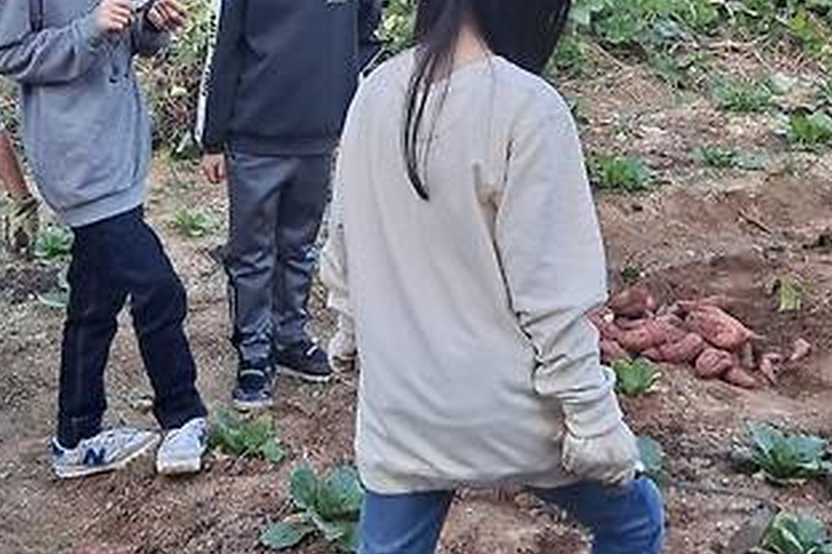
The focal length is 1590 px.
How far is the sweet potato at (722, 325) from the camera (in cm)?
459.0
